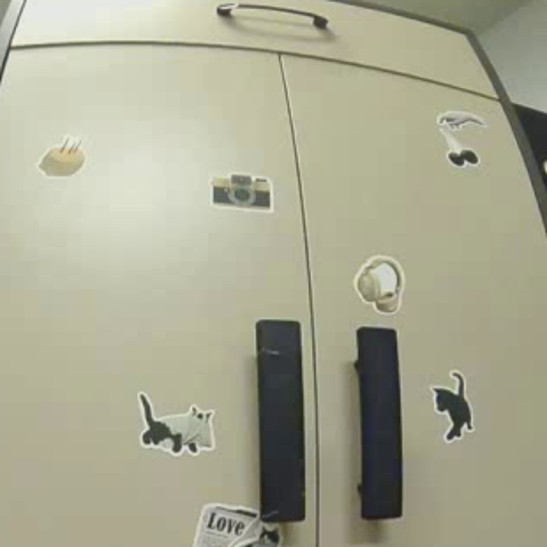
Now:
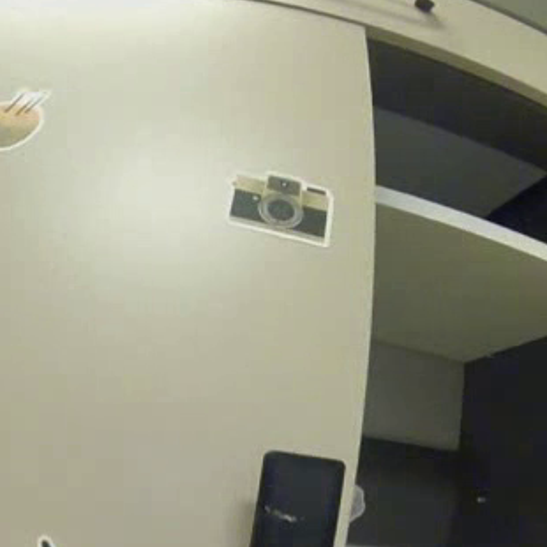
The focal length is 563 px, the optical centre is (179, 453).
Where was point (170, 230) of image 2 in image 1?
[183, 223]
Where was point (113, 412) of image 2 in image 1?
[169, 321]
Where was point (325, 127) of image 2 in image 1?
[261, 138]
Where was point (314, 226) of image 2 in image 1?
[264, 203]
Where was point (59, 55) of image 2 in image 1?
[81, 109]
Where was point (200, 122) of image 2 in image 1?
[183, 147]
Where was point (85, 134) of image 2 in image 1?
[115, 164]
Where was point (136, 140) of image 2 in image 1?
[147, 164]
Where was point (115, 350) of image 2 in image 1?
[163, 288]
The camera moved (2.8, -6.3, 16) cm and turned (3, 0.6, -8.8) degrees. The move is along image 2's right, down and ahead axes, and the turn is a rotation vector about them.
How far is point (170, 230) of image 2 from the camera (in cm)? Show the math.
Same point in image 1: (183, 223)
Lens distortion: too large to triangulate
Depth ≈ 22.0 cm
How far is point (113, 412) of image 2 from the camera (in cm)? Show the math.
Same point in image 1: (169, 321)
Lens distortion: too large to triangulate
Depth ≈ 21.3 cm
